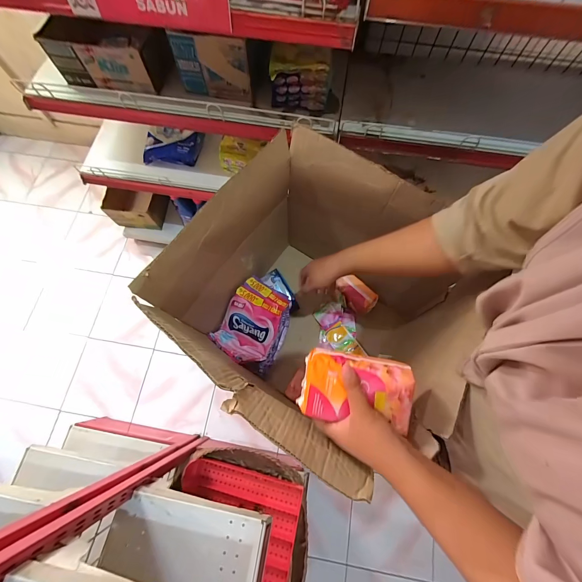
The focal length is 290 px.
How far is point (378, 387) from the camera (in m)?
0.340
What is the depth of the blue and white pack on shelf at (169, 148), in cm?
97.5
